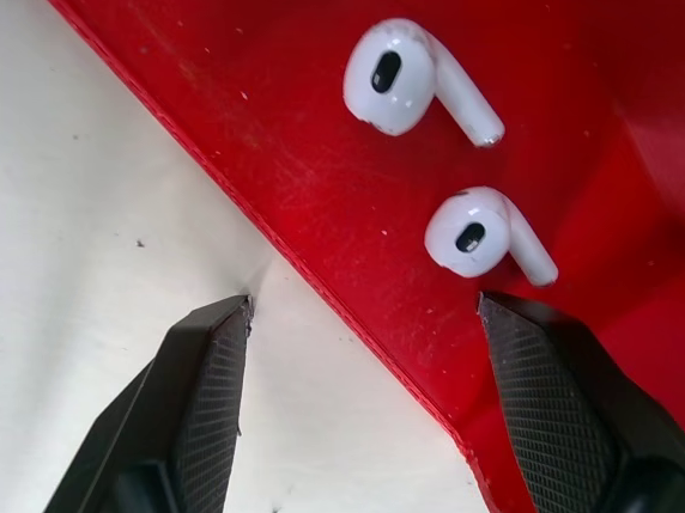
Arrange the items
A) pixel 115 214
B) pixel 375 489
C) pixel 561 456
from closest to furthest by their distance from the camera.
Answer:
pixel 561 456, pixel 115 214, pixel 375 489

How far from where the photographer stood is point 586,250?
103 mm

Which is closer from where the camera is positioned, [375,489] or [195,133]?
[195,133]

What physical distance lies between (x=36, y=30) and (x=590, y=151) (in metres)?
0.103

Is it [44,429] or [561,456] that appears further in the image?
[44,429]

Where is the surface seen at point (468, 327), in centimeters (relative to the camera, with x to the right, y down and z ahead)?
(2.8, 1.6, 10.6)

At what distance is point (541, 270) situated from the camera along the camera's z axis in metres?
0.098

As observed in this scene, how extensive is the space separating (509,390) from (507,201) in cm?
3.6

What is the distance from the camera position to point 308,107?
8.6 centimetres

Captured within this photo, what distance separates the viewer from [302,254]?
0.096m

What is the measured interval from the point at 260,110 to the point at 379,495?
0.105m

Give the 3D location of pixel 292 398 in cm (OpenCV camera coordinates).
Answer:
(-1.2, 3.4, 11.3)

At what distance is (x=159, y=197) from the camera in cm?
9.1

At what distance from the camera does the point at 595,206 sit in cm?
10.1

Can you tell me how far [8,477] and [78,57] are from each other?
99 mm

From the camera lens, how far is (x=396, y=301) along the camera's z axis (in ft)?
0.333

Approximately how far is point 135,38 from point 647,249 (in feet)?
0.363

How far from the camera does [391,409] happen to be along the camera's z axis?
11.7 centimetres

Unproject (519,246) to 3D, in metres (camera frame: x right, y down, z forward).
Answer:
(0.035, -0.002, 0.095)

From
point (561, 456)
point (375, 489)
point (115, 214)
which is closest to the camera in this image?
point (561, 456)

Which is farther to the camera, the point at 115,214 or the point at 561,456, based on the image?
the point at 115,214

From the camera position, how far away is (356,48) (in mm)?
84

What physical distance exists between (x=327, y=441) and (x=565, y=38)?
0.103 metres
